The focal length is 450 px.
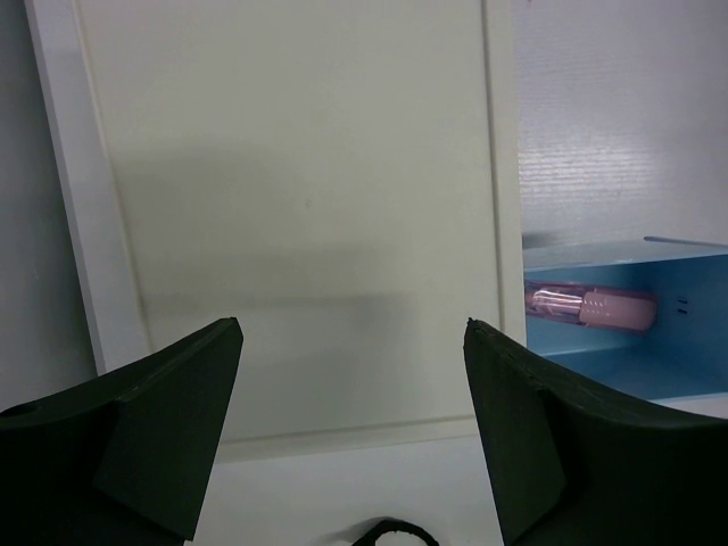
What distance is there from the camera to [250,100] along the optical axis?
17.8cm

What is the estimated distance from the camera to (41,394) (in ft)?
1.22

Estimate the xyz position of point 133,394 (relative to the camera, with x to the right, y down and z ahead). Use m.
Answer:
(-0.045, 0.023, 0.085)

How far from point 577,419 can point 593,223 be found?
0.32 metres

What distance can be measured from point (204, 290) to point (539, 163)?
10.54 inches

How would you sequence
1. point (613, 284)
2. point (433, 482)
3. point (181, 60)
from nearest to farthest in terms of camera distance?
point (181, 60) → point (613, 284) → point (433, 482)

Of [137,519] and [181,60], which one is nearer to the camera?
[137,519]

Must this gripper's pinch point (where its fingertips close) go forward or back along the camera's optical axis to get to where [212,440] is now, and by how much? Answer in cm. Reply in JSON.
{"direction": "back", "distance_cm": 2.4}

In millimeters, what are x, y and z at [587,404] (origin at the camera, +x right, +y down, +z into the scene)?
(37, 22, 76)

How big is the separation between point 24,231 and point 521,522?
418 millimetres

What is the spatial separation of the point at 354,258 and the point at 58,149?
0.943 feet

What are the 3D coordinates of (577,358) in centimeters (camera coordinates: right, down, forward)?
(13.0, 5.3, 27.6)

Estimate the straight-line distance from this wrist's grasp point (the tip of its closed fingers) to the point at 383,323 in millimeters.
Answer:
50

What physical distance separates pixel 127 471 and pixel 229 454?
0.435 feet

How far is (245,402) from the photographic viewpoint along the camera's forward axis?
20.1cm

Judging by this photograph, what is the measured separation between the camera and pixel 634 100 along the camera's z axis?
33.4 centimetres

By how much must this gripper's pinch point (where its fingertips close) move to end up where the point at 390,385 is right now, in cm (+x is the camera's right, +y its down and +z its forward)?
(1.7, 3.2, 5.3)

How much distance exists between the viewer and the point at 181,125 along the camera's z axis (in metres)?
0.18

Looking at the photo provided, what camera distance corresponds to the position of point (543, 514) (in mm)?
84

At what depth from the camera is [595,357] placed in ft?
0.90

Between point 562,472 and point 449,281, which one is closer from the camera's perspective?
point 562,472

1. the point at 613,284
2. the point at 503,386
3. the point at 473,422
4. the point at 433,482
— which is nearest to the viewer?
the point at 503,386

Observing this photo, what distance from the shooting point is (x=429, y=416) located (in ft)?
0.67

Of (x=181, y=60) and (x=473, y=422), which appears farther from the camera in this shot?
(x=473, y=422)

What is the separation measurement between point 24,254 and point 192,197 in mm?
272

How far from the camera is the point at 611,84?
33.1cm

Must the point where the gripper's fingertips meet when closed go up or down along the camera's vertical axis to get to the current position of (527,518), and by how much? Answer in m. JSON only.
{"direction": "down", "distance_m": 0.033}
